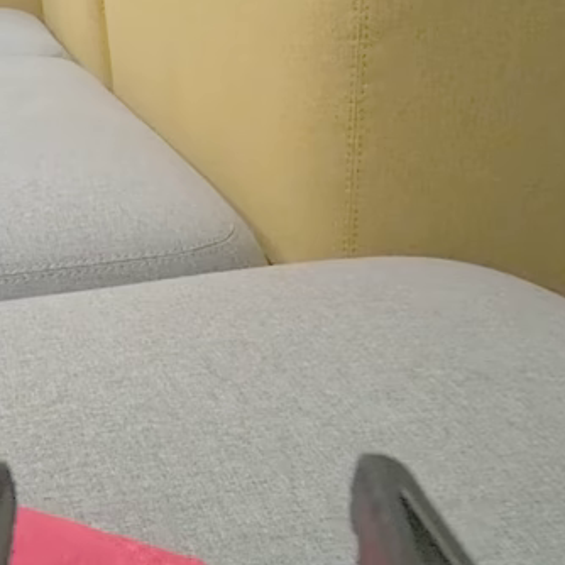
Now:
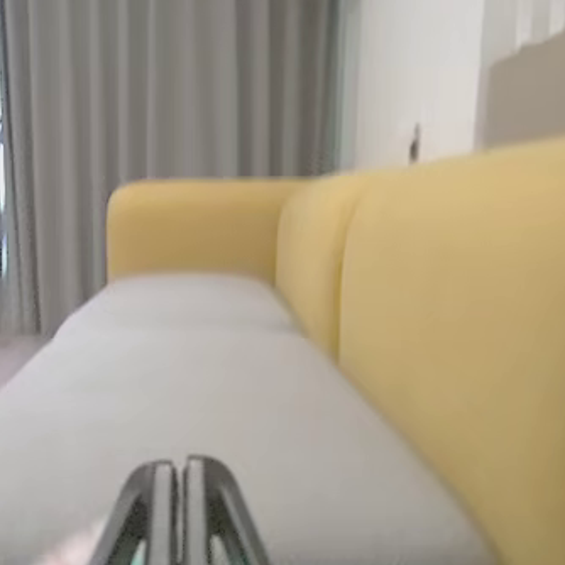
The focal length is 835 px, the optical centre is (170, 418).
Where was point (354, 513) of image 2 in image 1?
[114, 216]
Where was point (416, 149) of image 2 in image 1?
out of view
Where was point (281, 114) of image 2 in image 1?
out of view
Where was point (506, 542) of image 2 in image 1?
[272, 226]
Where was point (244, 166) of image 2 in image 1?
out of view
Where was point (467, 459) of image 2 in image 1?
[231, 151]
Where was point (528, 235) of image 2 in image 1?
out of view
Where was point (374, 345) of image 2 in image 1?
[140, 55]
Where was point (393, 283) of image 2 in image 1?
out of view
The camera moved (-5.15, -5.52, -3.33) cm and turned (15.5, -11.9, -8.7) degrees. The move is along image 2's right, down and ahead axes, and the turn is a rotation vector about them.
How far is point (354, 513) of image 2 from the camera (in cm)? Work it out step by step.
In image 1: (114, 216)
Lens distortion: small
With the camera's turn undone = (114, 216) rotated by (-15.5, 11.9, 8.7) degrees = (302, 452)
Shift in y = 452 - 513 = -61 px
Pixels from centre = 452 - 418 = 34 px
Depth = (focal length * move down - pixels from centre * move ahead) / shift = (835 * (-5.52) - 34 * (-3.33)) / (-61) = (-4609.2 - (-113.22)) / (-61) = -4495.98 / (-61) = 73.7 cm
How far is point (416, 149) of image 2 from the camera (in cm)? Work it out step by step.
In image 1: out of view, so can't triangulate
Estimated depth: about 226.8 cm
